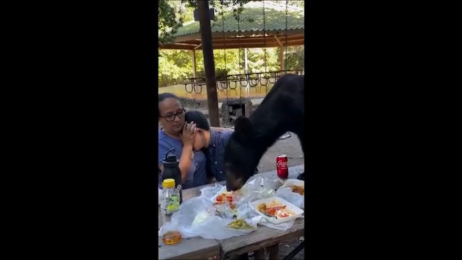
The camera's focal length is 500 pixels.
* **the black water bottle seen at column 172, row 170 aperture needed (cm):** 9
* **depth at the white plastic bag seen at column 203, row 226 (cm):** 223
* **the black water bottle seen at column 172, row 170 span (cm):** 26
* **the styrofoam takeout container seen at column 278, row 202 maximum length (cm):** 26
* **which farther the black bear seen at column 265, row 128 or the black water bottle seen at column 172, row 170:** black bear
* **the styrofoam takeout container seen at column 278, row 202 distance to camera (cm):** 248
